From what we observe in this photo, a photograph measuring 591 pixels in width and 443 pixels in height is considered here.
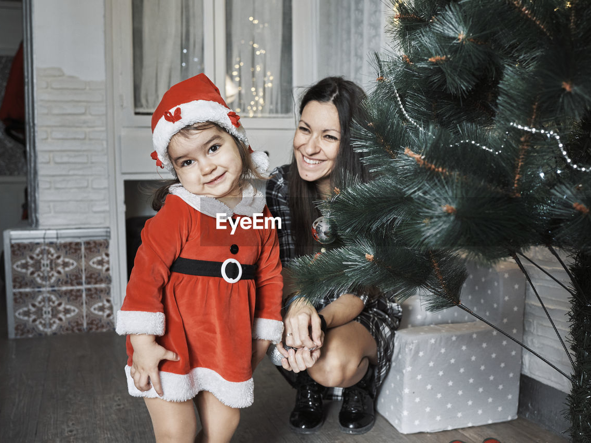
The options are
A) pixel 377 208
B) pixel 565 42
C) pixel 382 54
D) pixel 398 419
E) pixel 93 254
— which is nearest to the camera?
pixel 565 42

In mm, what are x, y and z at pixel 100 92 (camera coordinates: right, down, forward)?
(-960, -639, 2664)

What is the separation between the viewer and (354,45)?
2.61 metres

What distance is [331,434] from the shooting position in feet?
5.11

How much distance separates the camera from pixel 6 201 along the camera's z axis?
16.0ft

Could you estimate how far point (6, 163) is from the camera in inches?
191

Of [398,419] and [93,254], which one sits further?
[93,254]

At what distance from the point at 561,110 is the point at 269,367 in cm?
168

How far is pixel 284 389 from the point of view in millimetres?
1918

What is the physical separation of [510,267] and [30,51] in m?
2.38

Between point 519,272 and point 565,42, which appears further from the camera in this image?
point 519,272

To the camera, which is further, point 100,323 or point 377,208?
point 100,323

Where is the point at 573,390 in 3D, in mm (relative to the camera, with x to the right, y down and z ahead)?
(496, 301, 955)

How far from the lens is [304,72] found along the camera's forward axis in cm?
310

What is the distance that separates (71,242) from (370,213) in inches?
84.5

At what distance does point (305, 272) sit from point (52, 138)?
209 centimetres

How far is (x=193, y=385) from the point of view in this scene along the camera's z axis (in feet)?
3.71

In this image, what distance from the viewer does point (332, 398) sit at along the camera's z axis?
1.79 metres

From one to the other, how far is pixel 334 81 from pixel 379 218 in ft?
2.64

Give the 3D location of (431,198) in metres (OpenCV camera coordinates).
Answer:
(0.18, -0.03, 0.71)

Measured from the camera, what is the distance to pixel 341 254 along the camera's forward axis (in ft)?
3.17

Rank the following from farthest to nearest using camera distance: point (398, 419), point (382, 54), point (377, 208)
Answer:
1. point (398, 419)
2. point (382, 54)
3. point (377, 208)

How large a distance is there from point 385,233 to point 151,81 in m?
2.28
